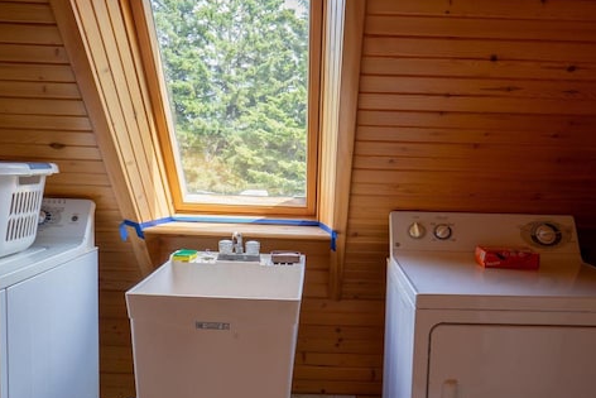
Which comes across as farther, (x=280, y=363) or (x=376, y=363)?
(x=376, y=363)

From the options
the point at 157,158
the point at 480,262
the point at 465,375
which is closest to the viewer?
the point at 465,375

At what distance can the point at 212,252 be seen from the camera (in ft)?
7.10

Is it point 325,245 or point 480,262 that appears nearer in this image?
point 480,262

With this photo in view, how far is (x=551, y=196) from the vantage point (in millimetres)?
1968

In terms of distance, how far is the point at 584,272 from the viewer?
1.71 meters

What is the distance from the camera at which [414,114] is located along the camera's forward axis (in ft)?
5.58

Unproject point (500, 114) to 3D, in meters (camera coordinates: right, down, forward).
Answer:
(0.72, -0.30, 1.68)

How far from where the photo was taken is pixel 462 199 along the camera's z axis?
1.98 m

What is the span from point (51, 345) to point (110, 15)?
4.03ft

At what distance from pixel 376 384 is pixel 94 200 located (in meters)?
1.63

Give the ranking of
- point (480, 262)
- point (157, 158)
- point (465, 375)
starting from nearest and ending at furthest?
point (465, 375) → point (480, 262) → point (157, 158)

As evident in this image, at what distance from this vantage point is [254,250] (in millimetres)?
2005

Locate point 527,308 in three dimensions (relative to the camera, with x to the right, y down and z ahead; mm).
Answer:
(660, 316, 1357)

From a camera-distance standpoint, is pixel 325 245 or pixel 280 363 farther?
pixel 325 245

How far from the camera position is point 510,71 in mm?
1565

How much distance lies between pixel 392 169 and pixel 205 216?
997mm

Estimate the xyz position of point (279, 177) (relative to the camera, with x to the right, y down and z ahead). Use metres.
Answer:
(-0.09, -0.10, 2.35)

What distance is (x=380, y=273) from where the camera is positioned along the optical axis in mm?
2261

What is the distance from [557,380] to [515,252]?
555 millimetres

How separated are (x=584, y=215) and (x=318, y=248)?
1.18 m

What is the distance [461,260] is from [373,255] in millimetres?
457

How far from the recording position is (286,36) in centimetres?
198
